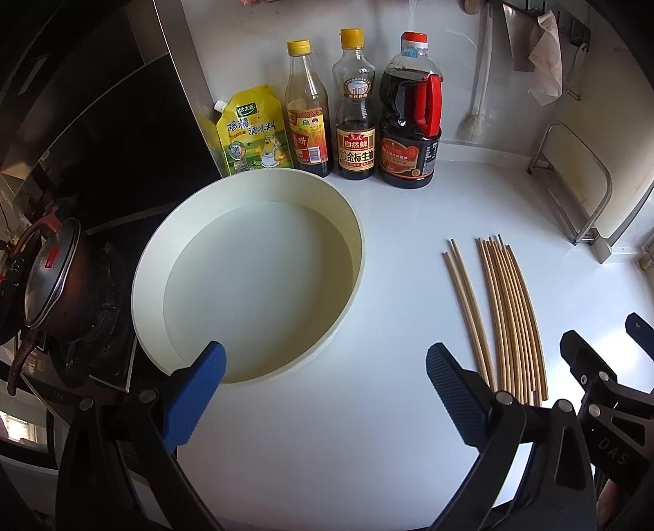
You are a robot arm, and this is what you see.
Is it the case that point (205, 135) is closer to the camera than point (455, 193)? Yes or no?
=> yes
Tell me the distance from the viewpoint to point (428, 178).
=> 381 mm
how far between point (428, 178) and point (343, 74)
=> 221 mm
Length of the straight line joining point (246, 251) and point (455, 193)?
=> 359 mm
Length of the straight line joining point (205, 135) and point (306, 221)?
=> 232 mm
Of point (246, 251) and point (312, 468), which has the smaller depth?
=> point (312, 468)
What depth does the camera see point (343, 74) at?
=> 262 mm
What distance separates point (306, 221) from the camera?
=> 340 mm
